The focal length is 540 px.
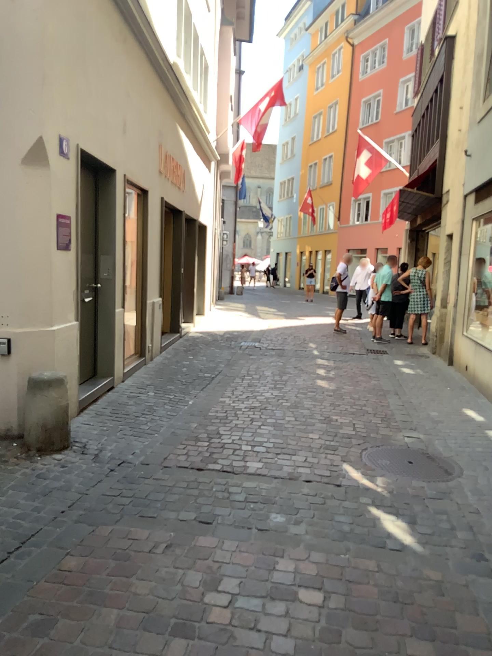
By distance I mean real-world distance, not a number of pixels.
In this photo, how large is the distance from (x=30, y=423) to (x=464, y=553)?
2919mm

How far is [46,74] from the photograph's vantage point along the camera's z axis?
393cm

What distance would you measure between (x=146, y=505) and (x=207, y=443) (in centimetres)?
112

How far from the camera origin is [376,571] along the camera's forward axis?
256cm

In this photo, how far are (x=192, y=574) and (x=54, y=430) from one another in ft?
6.32

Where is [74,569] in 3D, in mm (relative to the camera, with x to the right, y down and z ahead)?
(-781, 1098, 2457)

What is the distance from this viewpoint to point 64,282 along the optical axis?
14.4 ft

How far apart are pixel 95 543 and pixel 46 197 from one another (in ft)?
8.56

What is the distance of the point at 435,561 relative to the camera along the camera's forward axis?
2.71m

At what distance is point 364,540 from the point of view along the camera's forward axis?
286cm

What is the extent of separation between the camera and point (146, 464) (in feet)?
12.5

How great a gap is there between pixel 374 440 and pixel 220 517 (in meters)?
1.99

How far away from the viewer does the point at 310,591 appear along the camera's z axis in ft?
7.72

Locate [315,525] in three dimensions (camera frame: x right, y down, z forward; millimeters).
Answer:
(375, 1097, 2992)

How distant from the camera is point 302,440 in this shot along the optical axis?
4.43 m

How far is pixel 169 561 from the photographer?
2.54 m

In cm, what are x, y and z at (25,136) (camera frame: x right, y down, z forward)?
(-161, -139, 396)
